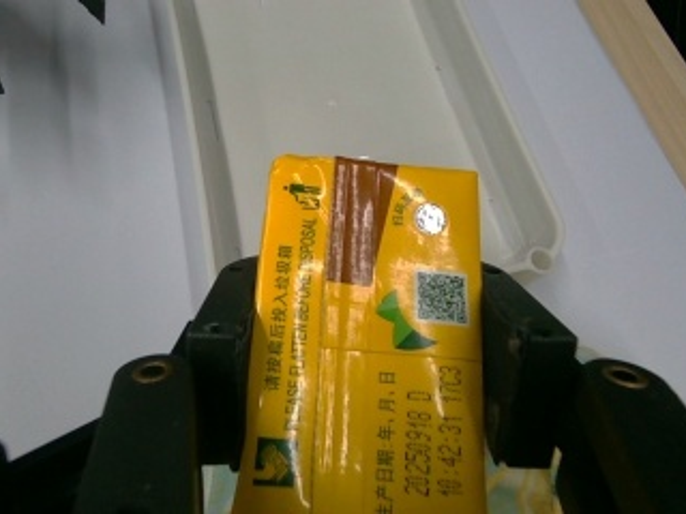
> How far off is the surface at x=39, y=243 from whoever took this picture (cm)?
Roughly 28.0 centimetres
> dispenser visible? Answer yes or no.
No
> Give the depth of the yellow rectangular drink carton at x=367, y=322 relative to the camera. Use cm.
Roughly 8.2 centimetres
